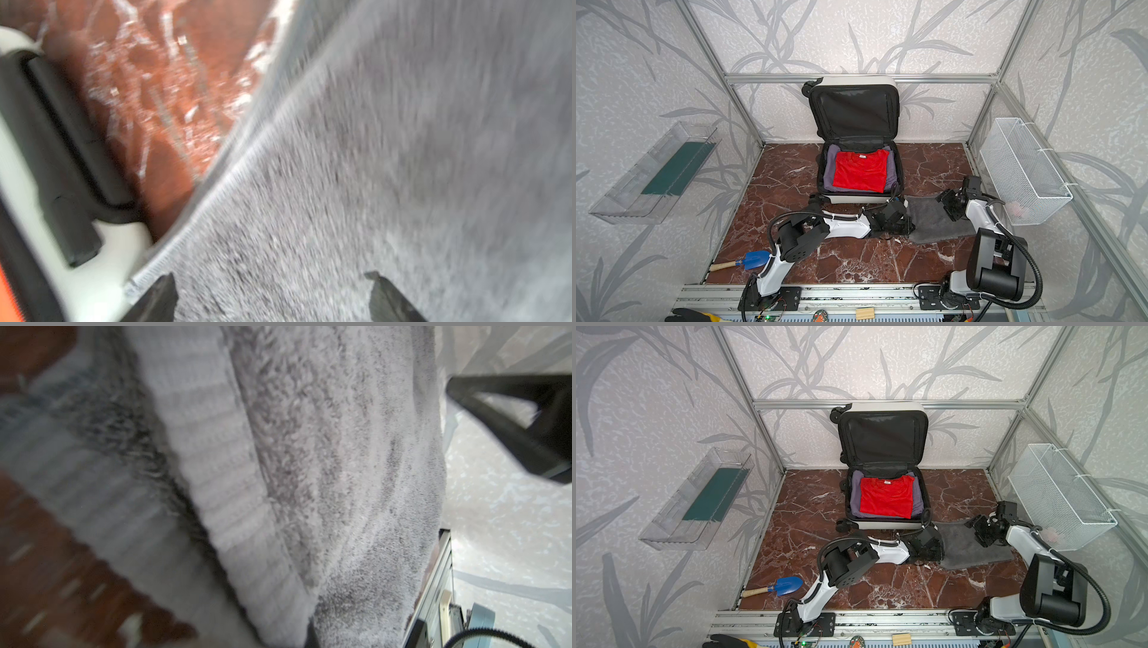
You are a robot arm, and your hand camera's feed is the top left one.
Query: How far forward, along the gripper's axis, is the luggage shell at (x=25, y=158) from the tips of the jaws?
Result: 11.4 centimetres more.
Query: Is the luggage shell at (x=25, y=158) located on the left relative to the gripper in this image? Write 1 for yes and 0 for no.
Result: 1
